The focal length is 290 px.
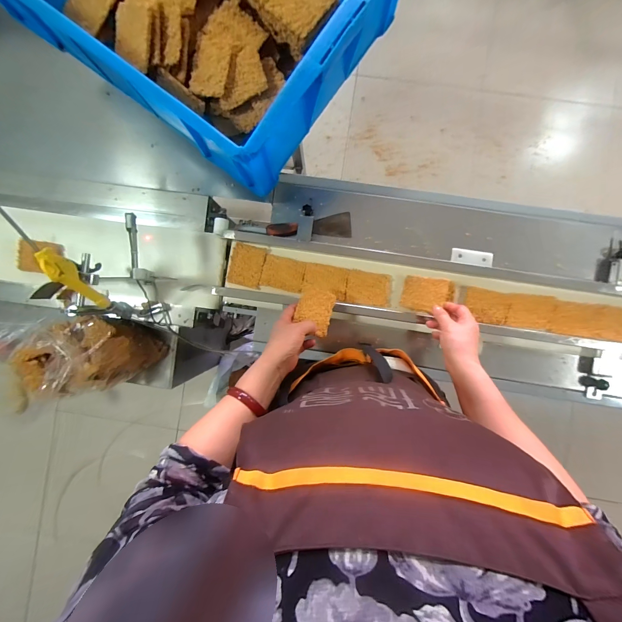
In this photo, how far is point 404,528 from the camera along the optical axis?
170mm

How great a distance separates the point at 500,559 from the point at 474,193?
4.771ft

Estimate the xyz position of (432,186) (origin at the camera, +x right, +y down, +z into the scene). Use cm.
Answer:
(55.3, -56.2, 129.7)

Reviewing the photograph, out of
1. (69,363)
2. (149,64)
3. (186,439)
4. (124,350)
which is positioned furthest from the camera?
(124,350)

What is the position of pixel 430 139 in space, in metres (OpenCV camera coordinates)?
(0.541, -0.767, 1.287)

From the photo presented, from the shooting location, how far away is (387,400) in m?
0.303

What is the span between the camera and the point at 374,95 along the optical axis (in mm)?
1311

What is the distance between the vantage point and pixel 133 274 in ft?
1.717

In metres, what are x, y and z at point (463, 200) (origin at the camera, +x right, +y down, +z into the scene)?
(0.322, -0.231, 0.602)

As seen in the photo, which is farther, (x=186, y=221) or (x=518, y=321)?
(x=186, y=221)

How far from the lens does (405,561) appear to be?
15.8 centimetres

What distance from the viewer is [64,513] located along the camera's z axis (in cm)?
126.8

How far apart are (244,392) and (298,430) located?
0.626 feet

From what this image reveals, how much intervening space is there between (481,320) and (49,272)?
79.2 centimetres

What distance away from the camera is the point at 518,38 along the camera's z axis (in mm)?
1351

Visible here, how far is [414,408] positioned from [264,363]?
0.237 meters

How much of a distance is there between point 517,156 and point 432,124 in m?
0.402

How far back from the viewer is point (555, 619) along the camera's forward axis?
0.141 m

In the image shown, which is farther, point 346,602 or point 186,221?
point 186,221

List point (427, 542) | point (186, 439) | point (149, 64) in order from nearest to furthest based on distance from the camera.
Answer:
point (427, 542)
point (186, 439)
point (149, 64)

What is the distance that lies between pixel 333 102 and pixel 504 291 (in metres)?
1.249

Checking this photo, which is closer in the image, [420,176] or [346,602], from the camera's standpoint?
[346,602]

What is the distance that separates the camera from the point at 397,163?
132.6cm
